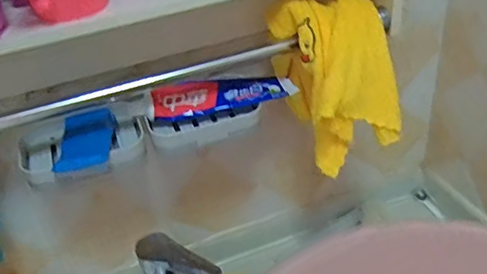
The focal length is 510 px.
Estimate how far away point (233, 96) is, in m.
0.552
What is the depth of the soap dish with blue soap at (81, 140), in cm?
54.5
